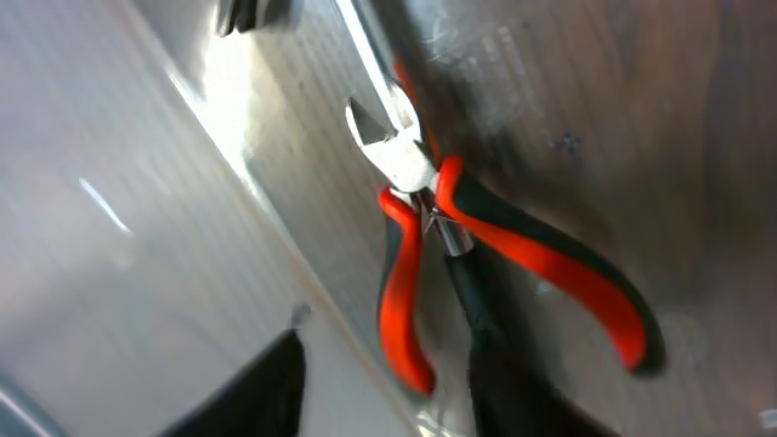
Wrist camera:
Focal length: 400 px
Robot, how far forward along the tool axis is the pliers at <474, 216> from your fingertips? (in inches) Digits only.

0.9

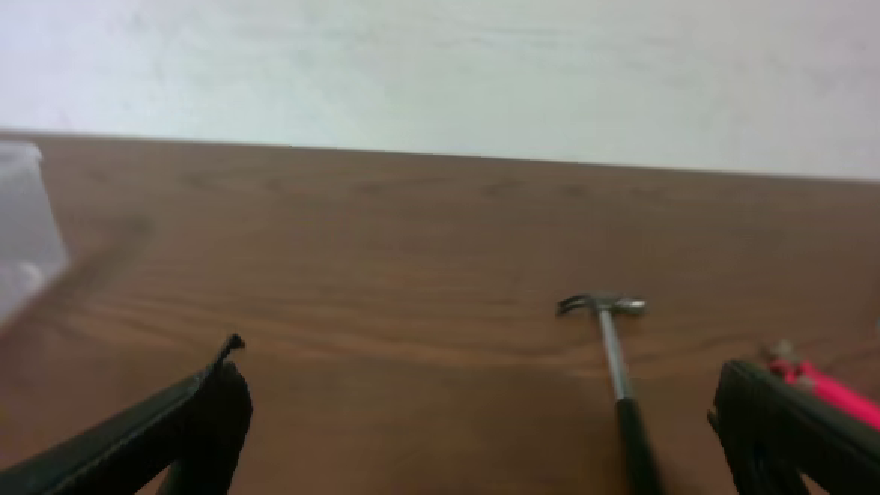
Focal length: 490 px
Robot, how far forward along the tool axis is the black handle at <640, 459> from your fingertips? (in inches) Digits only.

4.4

